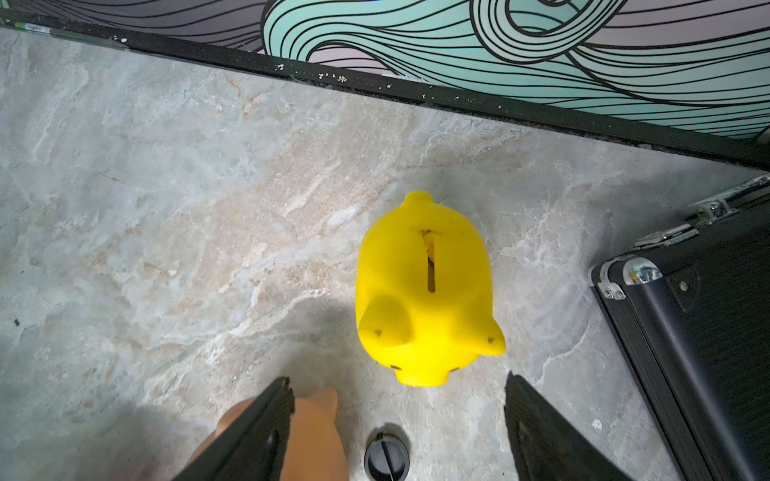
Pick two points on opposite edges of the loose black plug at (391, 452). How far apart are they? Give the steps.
True size ≈ 3.6 cm
Edge pixels: (365, 452), (408, 452)
Size in pixels = 408 - 365 = 43 px
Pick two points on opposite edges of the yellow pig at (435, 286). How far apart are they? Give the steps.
True size ≈ 8.8 cm
Edge pixels: (355, 302), (491, 276)
Size in pixels = √((491 - 355)² + (302 - 276)²) = 138 px
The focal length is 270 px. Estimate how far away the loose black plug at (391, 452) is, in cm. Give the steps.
Depth = focal length · true size / size in pixels = 270 · 3.6 / 43 = 22.6 cm
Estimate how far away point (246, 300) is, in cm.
25.8
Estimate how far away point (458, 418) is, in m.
0.239
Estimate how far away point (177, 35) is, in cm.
32.2
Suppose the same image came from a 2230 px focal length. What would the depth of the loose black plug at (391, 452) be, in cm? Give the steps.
Depth = focal length · true size / size in pixels = 2230 · 3.6 / 43 = 186.7 cm
